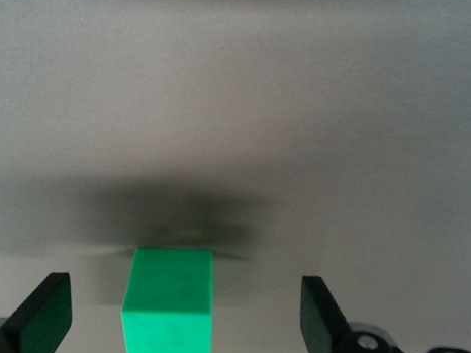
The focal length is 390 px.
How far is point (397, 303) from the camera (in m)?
0.194
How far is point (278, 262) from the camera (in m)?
0.182
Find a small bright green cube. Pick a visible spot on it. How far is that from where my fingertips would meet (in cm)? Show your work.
Where the fingertips would meet: pixel (186, 300), depth ≈ 16.4 cm
Small bright green cube: pixel (166, 314), depth ≈ 14.6 cm
Ahead = object depth - fingertip depth = 14.6 - 16.4 = -1.8 cm
Right of the fingertips ≈ -0.7 cm
Down from the fingertips ≈ -0.2 cm
Distance = √(ahead² + right² + down²) = √((-1.8)² + (-0.7)² + (-0.2)²) = 1.9 cm
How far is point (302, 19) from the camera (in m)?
0.128
